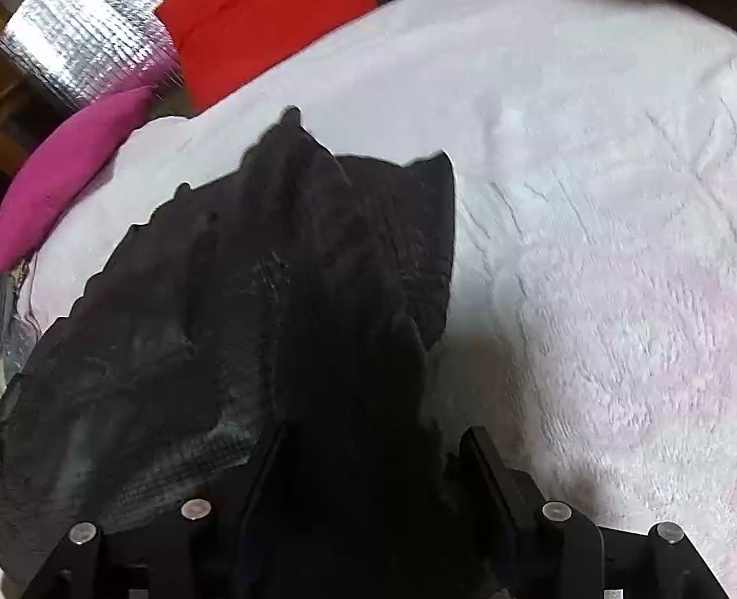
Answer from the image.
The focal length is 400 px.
Between the spot at pixel (532, 553) and the spot at pixel (472, 127), how much farther out is the latter (millimeters)?
around 150 millimeters
Checking: how far is the spot at pixel (688, 113) from my camera right now (millimeters)?
around 144 millimeters
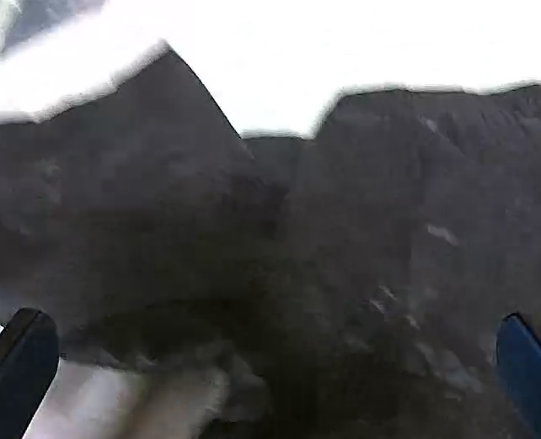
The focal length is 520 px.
Checking: how far is the spot at pixel (281, 162) from my camera right now (millimeters)?
around 262 millimeters
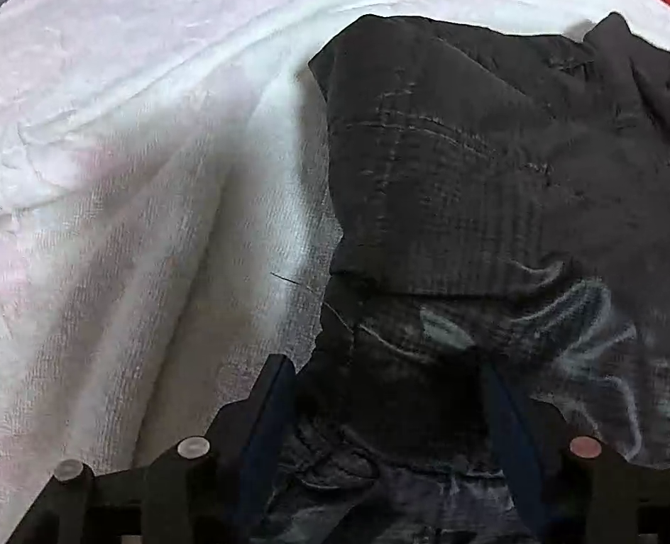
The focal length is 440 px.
Checking: how far is the spot at pixel (101, 341) from my camera right now (millimeters)?
around 163 millimeters
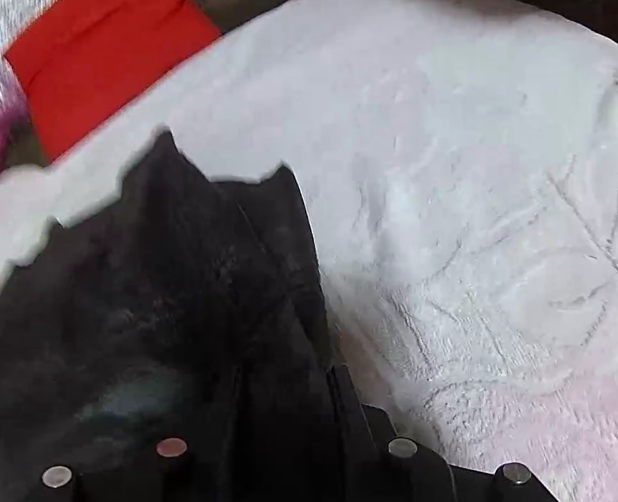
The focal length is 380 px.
Checking: how far is the spot at pixel (482, 195) from my camera right now (millimeters)?
around 179 millimeters
